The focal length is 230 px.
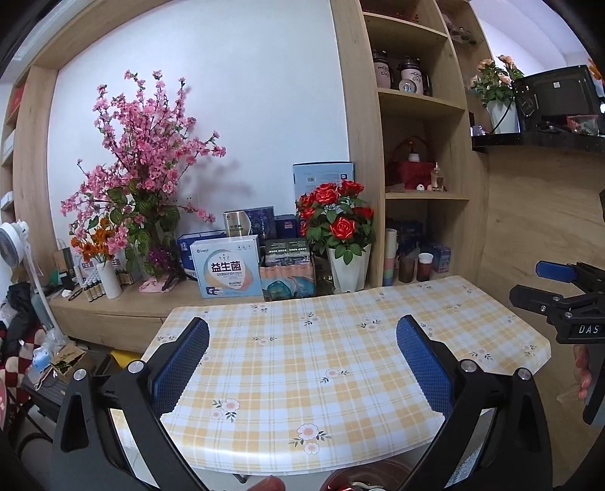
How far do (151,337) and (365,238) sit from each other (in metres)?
1.011

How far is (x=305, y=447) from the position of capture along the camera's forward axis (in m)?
0.301

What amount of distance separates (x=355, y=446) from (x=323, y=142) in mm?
1124

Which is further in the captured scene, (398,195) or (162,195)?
(162,195)

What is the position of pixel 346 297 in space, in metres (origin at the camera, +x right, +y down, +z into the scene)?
(0.162, 0.164, 0.811)

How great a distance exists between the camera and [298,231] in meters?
1.034

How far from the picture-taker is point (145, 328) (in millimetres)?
820

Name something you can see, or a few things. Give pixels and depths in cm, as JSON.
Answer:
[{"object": "checked yellow tablecloth", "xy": [340, 363], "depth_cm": 50.9}]

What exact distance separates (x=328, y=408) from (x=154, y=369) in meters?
0.434

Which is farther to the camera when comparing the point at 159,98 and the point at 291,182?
the point at 291,182

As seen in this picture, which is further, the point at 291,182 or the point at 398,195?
the point at 291,182

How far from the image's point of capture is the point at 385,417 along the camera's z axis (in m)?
0.343

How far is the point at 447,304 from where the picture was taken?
675 mm

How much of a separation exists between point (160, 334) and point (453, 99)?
1.443 metres

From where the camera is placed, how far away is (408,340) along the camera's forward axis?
9.8 centimetres

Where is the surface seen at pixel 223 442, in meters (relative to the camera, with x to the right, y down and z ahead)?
(-0.144, 0.356, 0.304)

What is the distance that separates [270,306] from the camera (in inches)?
30.88

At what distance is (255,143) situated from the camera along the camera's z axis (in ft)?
3.293
